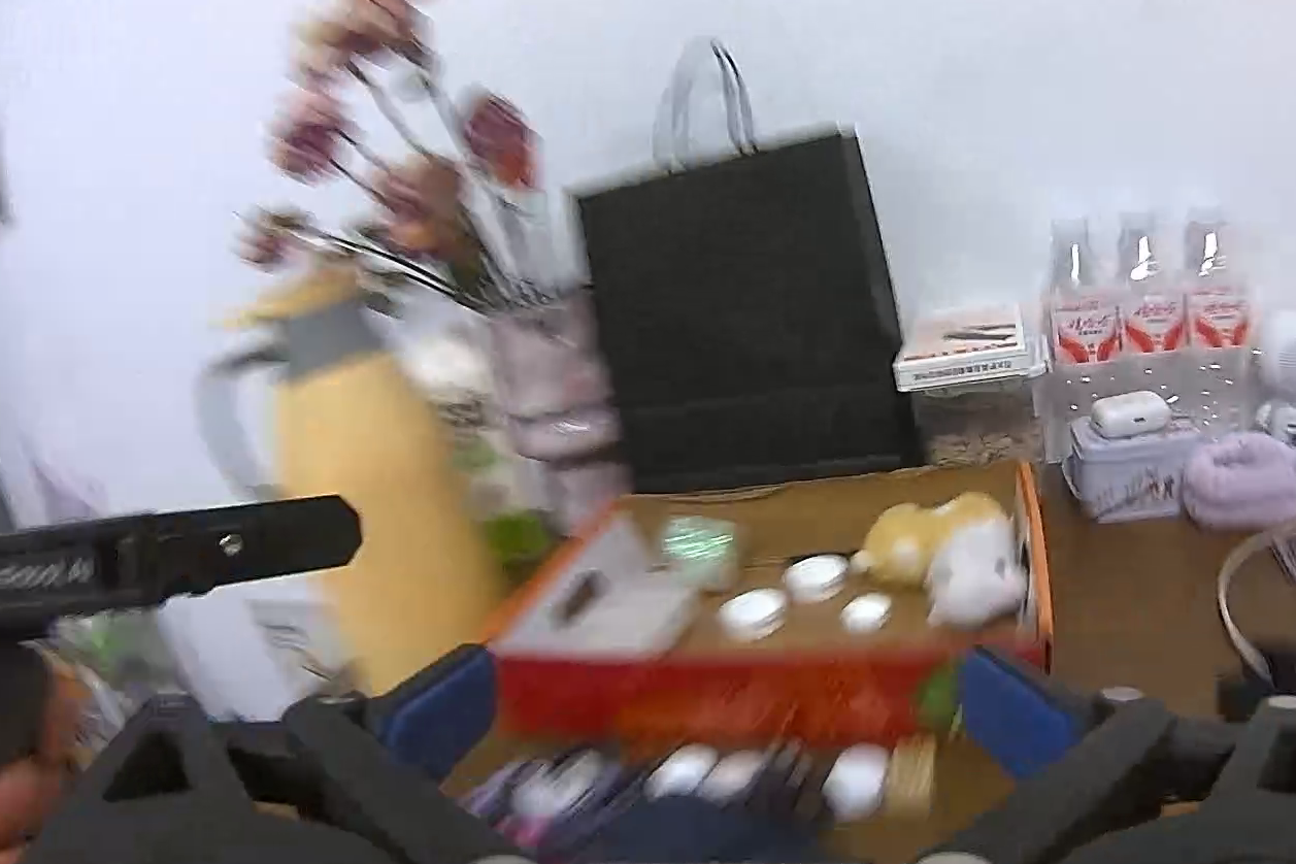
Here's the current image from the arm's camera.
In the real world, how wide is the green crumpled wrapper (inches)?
2.4 in.
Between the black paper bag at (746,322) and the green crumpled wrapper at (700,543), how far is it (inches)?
7.1 in.
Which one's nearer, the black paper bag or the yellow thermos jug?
The yellow thermos jug.
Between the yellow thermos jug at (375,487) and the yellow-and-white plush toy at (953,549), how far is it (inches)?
14.9 in.
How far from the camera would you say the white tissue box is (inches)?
20.7 in.
